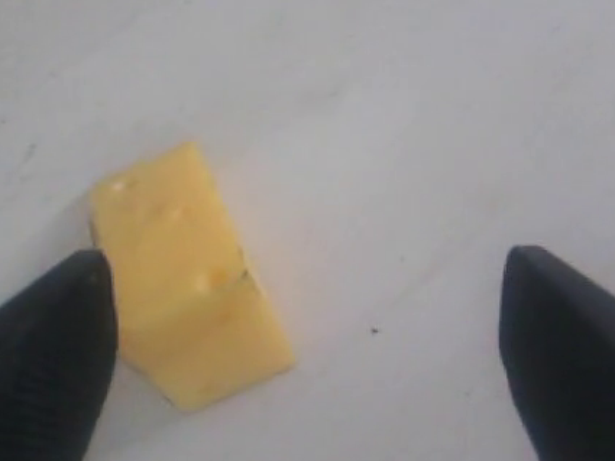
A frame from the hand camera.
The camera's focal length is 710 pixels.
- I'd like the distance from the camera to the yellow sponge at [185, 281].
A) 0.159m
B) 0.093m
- A)
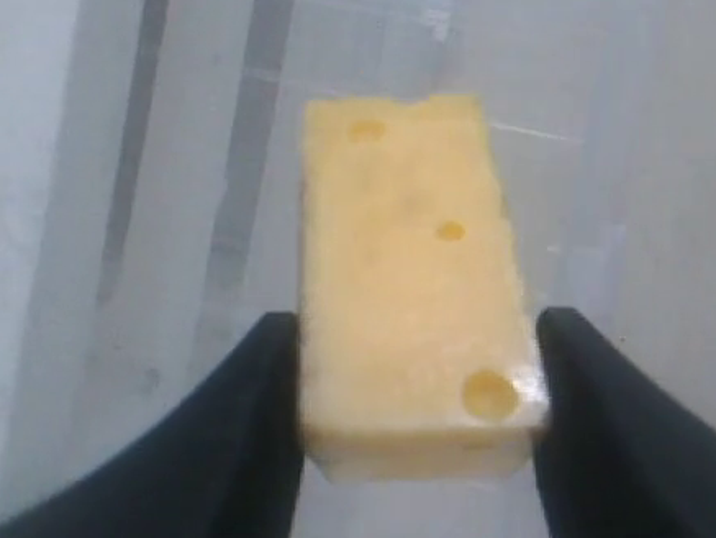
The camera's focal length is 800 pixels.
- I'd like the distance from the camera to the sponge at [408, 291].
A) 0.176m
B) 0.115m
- B)
